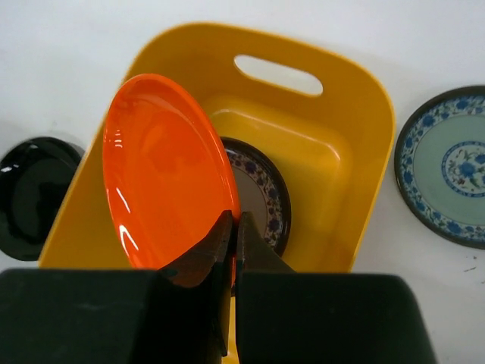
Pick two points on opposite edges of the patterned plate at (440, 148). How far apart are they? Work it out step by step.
True span ≈ 13.2 cm
Edge pixels: (439, 95), (439, 234)
Span in pixels = 234 − 95 = 139 px
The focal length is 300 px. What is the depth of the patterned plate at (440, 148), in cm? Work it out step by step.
Distance from the camera = focal length × true span / span in pixels = 300 × 13.2 / 139 = 28.5 cm
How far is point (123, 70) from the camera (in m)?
0.377
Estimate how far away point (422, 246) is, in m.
0.278
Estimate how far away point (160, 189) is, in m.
0.181
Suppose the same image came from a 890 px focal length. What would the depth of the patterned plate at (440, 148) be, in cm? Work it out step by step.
Distance from the camera = focal length × true span / span in pixels = 890 × 13.2 / 139 = 84.5 cm
